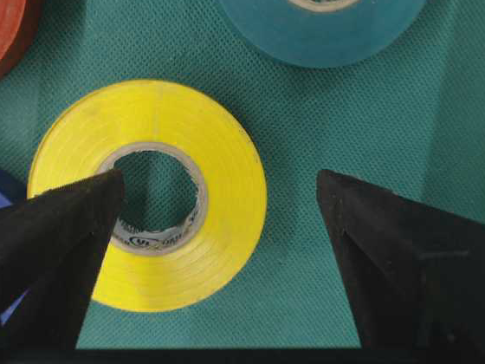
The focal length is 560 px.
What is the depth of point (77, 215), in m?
0.121
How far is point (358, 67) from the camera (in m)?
0.187
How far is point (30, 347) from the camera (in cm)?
11.3
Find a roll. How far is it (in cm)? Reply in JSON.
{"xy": [304, 32], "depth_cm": 16.8}
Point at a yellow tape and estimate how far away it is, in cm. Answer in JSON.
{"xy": [158, 114], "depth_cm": 17.0}
